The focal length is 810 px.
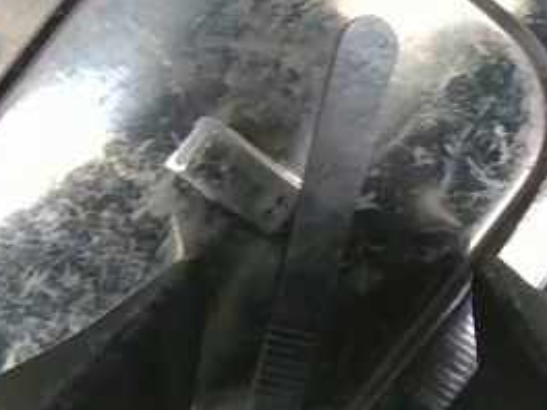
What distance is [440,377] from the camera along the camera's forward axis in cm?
15.9

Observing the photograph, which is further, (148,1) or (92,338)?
(148,1)

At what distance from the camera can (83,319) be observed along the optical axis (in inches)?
6.26

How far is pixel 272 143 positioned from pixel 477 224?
0.139 ft

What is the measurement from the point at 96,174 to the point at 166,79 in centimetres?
2.2

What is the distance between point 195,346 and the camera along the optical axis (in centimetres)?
14.8

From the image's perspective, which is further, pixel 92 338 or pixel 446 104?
pixel 446 104

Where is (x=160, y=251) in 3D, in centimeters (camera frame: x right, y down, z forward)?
(-2.1, 0.8, 15.6)

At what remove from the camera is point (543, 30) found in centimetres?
14.7

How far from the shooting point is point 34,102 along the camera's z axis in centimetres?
15.3

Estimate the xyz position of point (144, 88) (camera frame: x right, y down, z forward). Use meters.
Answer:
(-0.023, -0.022, 0.151)

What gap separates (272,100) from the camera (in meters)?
0.151

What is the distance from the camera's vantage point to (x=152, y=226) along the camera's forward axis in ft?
0.511

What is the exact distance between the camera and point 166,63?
0.151 m

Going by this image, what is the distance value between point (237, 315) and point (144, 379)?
0.045 m

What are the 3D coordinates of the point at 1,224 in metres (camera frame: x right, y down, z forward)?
(-0.049, 0.003, 0.156)

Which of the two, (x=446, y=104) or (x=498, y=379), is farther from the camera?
(x=446, y=104)

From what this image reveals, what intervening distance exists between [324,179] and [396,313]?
30mm

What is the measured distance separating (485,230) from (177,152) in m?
0.060

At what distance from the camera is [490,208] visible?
153 millimetres
